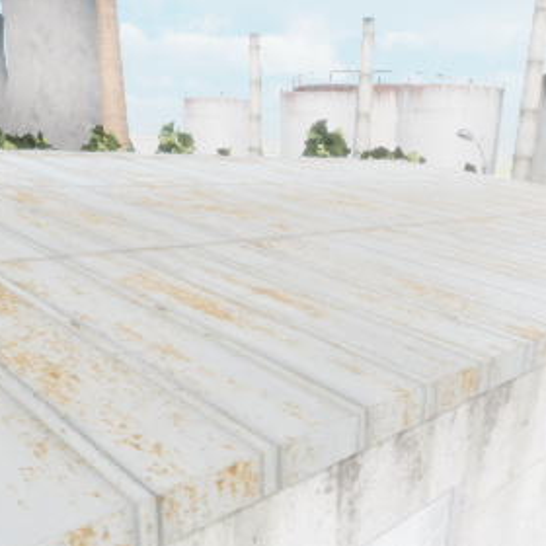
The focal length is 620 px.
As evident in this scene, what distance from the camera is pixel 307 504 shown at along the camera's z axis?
297cm

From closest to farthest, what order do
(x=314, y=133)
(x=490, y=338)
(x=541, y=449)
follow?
(x=490, y=338)
(x=541, y=449)
(x=314, y=133)

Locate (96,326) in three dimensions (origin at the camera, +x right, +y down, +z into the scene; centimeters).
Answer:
(-87, 29, 321)

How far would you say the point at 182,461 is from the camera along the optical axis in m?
2.05

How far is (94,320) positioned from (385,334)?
1542mm

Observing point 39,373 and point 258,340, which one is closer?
point 39,373

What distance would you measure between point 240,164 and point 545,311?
7.78m

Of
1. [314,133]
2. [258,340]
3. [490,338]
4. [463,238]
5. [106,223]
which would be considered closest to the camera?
[258,340]

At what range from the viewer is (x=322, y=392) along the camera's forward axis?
8.66 feet

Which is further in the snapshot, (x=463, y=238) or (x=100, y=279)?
(x=463, y=238)

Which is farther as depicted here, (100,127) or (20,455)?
(100,127)

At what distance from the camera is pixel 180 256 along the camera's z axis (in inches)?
186

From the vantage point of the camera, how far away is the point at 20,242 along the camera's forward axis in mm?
4707

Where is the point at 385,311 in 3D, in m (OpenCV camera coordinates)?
(0.71, 0.25, 3.85)

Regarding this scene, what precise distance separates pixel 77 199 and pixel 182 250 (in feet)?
6.95

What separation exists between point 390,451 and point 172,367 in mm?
1406

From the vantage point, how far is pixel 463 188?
11331mm

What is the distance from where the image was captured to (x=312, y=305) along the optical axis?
3.85 metres

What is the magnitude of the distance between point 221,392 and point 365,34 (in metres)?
88.3

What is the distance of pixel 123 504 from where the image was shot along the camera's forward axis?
1.81 m

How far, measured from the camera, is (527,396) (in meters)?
4.57

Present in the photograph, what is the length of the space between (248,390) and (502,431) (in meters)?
2.61

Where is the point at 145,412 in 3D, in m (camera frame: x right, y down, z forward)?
(-0.48, 0.54, 2.37)
